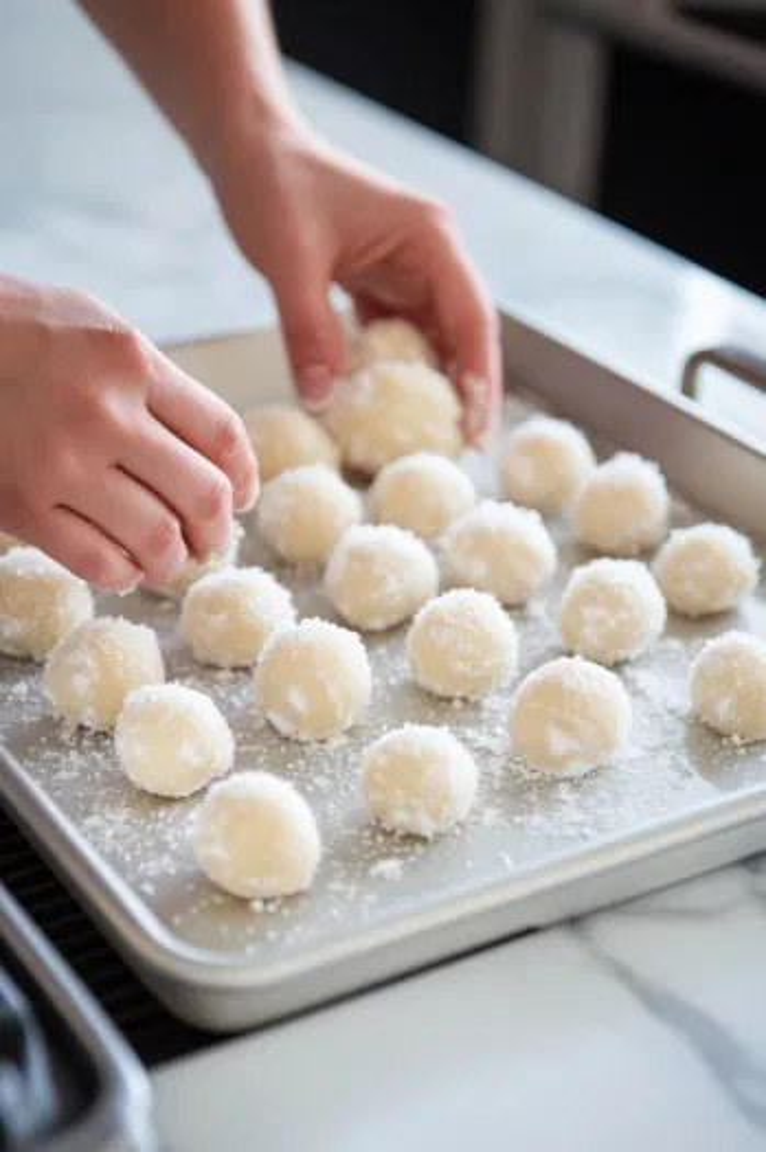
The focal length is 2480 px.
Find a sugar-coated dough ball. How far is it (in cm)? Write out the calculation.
Location: (257, 837)
Endpoints: (213, 784), (301, 889)
Apparent span = √((301 - 213)² + (889 - 784)²) = 137 px
Real span ≈ 3.1 cm
Depth = focal length × real span / apparent span = 2480 × 3.1 / 137 = 56.1 cm
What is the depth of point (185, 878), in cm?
57.1
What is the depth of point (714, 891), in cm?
57.6
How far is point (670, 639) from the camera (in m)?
0.686
